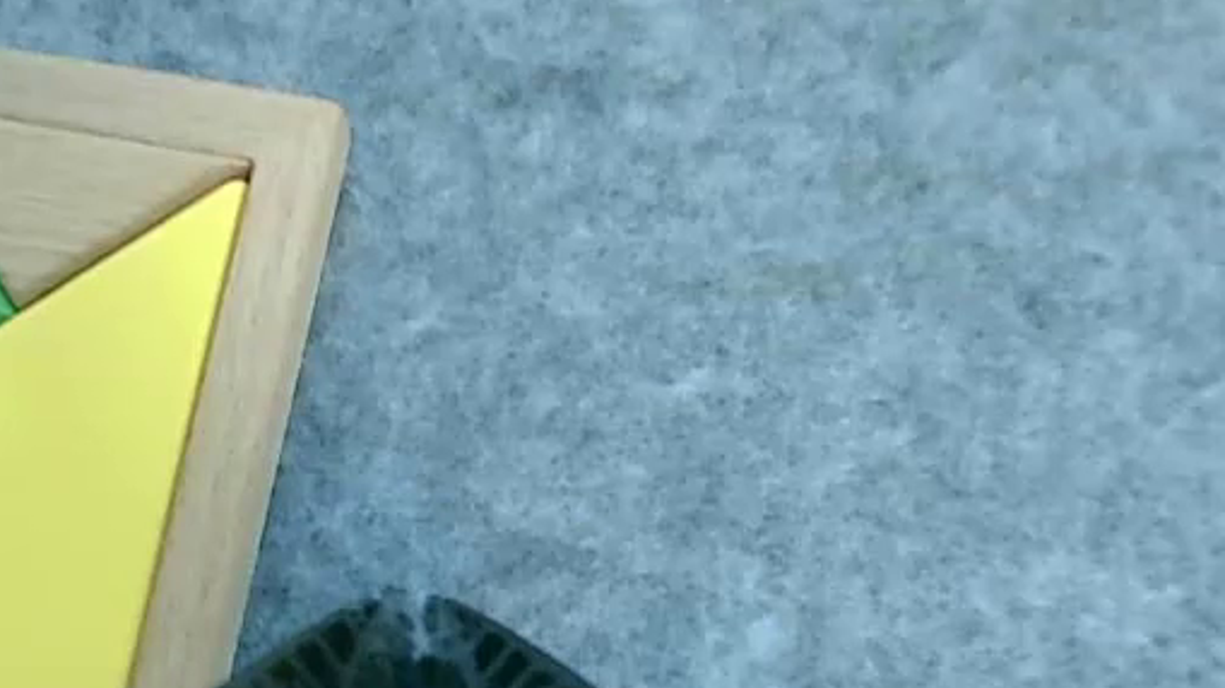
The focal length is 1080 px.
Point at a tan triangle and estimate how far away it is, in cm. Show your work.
Position in the image: (51, 198)
Endpoints: (46, 289), (73, 130)
Span in the image = √((73 - 46)² + (289 - 130)²) = 161 px
True span ≈ 2.1 cm
Distance = focal length × true span / span in the image = 1080 × 2.1 / 161 = 14.1 cm
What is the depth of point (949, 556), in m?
0.137
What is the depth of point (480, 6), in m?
0.153
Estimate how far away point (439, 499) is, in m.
0.139
